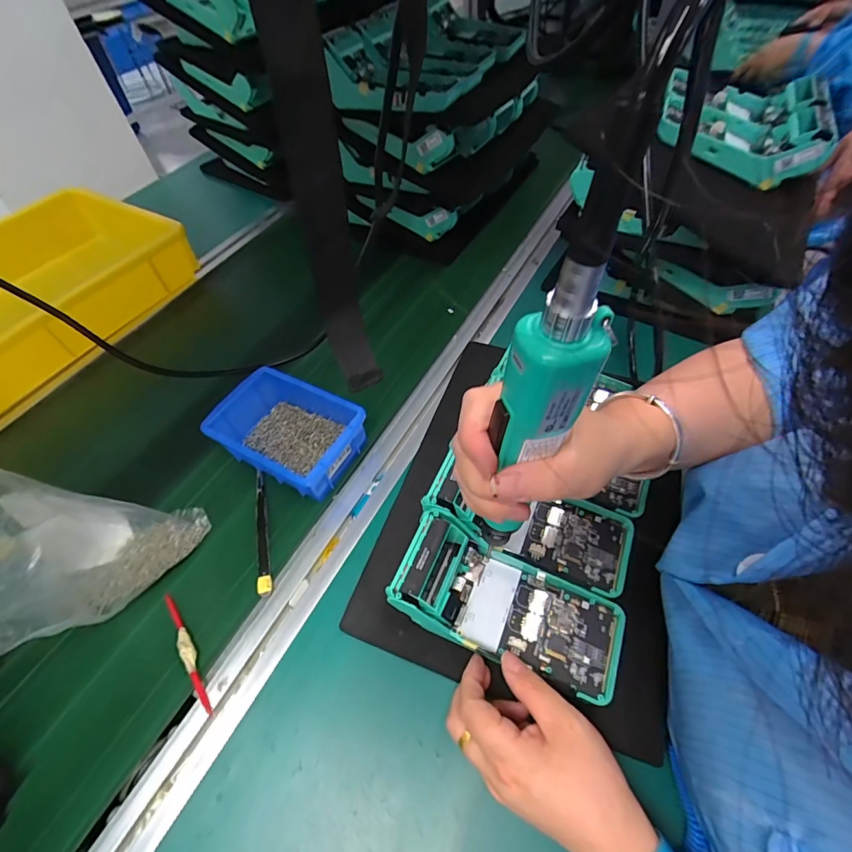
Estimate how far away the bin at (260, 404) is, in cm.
45.3
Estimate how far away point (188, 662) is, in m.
0.35
